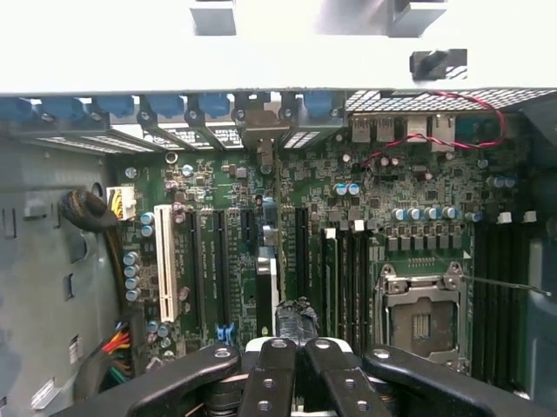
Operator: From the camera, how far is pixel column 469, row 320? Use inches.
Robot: Somewhere near 10.9 in.
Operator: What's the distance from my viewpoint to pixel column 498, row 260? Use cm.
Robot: 27.3 cm.
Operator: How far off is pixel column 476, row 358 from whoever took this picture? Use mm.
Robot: Roughly 279 mm from the viewpoint.
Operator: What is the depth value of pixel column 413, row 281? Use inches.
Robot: Maybe 10.5 in.
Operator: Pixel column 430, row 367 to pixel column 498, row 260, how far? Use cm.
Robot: Straight line: 22.4 cm.
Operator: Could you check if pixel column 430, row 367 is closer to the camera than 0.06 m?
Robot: no
